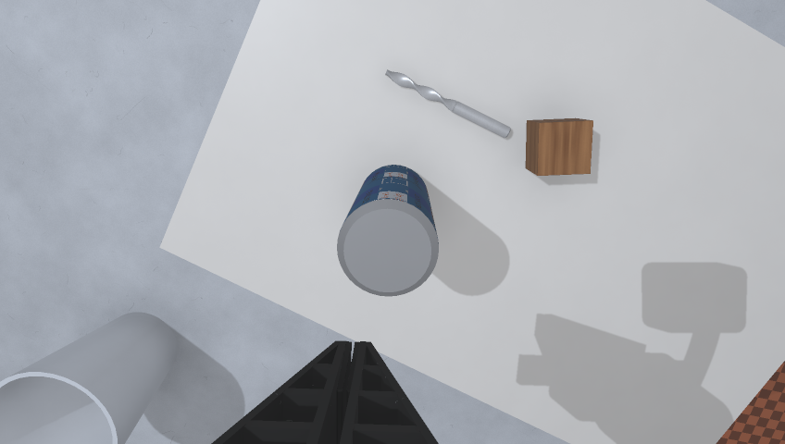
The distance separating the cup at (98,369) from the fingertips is 26.0 cm.
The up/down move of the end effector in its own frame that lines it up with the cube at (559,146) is 4.2 cm up.
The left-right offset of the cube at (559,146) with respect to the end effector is 12.3 cm right.
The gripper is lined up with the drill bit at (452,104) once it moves 5.3 cm right and 6.9 cm up.
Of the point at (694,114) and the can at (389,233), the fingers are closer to the can at (389,233).
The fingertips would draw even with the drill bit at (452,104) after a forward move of 23.6 cm.
